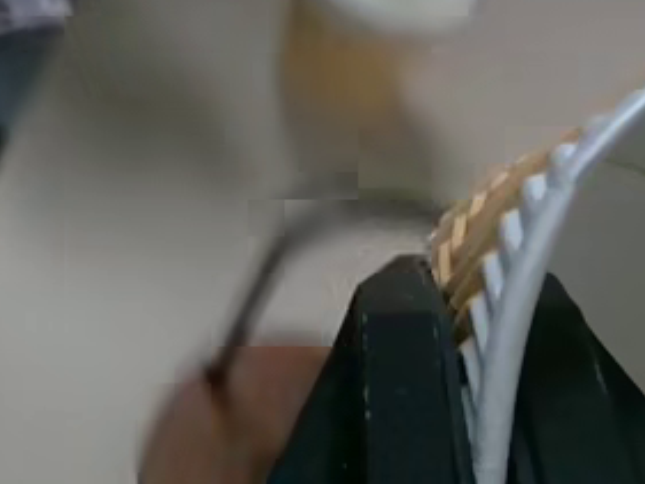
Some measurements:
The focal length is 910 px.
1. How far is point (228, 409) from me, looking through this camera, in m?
Roughly 0.322 m from the viewpoint.
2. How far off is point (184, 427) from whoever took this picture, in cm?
Around 32.0 cm.
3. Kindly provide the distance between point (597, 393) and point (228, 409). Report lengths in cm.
About 26.5 cm apart.
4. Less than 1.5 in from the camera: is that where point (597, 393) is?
No
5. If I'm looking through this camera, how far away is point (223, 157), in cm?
38.7 cm, roughly.
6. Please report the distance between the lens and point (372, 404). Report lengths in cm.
Looks like 6.5 cm.
